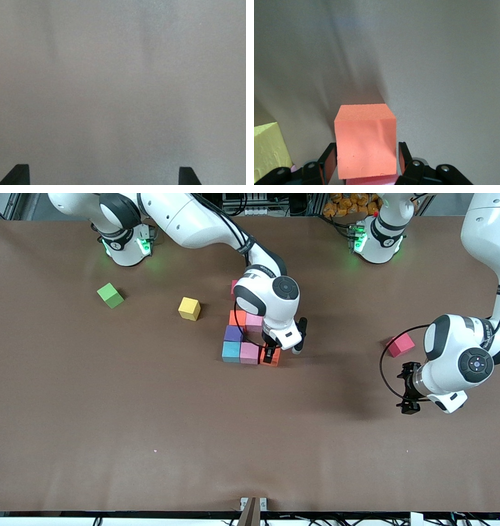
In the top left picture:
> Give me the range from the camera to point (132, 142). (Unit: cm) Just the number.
27.4
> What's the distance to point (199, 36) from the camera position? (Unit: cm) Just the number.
25.0
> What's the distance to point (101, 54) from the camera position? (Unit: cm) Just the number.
26.0
